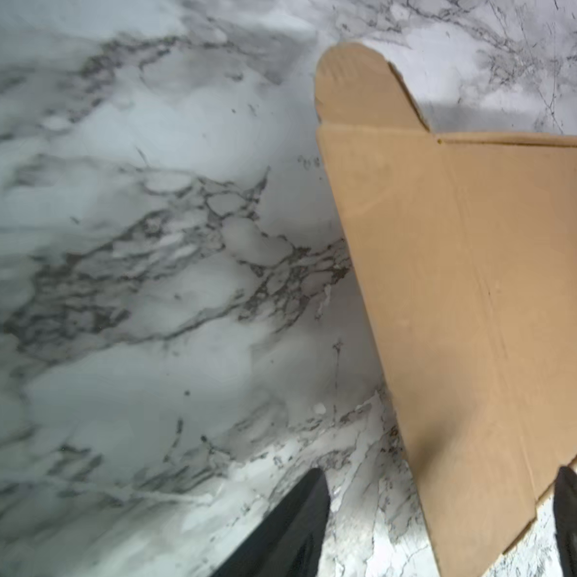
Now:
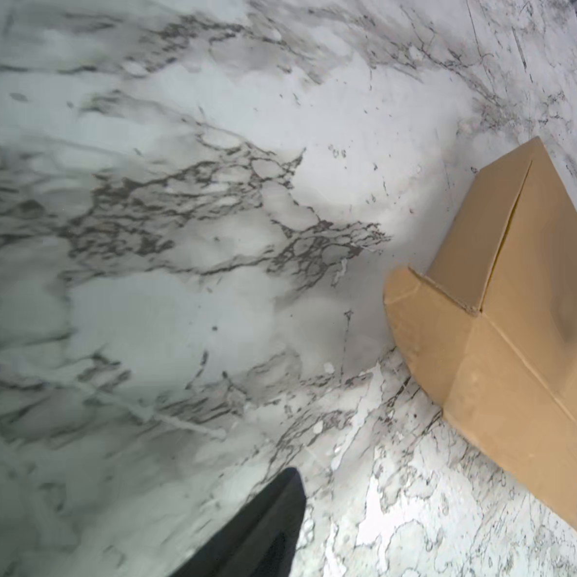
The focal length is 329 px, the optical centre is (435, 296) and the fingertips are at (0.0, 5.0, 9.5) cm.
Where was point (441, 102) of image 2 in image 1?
[436, 67]
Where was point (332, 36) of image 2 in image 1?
[290, 19]
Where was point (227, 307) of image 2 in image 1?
[198, 367]
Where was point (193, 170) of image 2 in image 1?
[141, 225]
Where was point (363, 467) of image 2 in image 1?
[367, 503]
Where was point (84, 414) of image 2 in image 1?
[60, 507]
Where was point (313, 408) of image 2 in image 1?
[305, 454]
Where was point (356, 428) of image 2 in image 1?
[356, 465]
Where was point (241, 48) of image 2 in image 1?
[179, 64]
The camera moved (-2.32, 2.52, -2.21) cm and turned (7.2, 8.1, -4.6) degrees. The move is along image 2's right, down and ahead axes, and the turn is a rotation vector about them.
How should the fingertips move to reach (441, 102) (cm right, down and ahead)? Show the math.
In image 1: (436, 67)
Lens distortion: small
Without the rotation = (436, 67) rotated by (-7.2, -8.1, 4.6) degrees = (406, 122)
Parallax in x = 406 − 441 = -35 px
Pixels from centre = 406 − 435 = -29 px
Depth = (focal length × move right − pixels from centre × move ahead) ÷ parallax = (329 × (-2.32) − (-29) × (-2.21)) ÷ (-35) = (-763.28 − 64.09) ÷ (-35) = -827.37 ÷ (-35) = 23.6 cm
Right of the camera ≈ 0.4 cm
Down from the camera ≈ -13.1 cm
Offset = (right, down, depth) − fingertips = (0.4, -13.1, 23.6) − (0.0, 5.0, 9.5) = (0.4, -18.1, 14.1) cm
Between the fingers? no
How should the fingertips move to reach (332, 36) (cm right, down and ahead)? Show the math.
In image 1: (290, 19)
Lens distortion: small
Without the rotation = (290, 19) rotated by (-7.2, -8.1, 4.6) degrees = (269, 56)
Parallax in x = 269 − 332 = -63 px
Pixels from centre = 269 − 435 = -166 px
Depth = (focal length × move right − pixels from centre × move ahead) ÷ parallax = (329 × (-2.32) − (-166) × (-2.21)) ÷ (-63) = (-763.28 − 366.86) ÷ (-63) = -1130.14 ÷ (-63) = 17.9 cm
Right of the camera ≈ -5.6 cm
Down from the camera ≈ -13.3 cm
Offset = (right, down, depth) − fingertips = (-5.6, -13.3, 17.9) − (0.0, 5.0, 9.5) = (-5.6, -18.3, 8.4) cm
Between the fingers? no
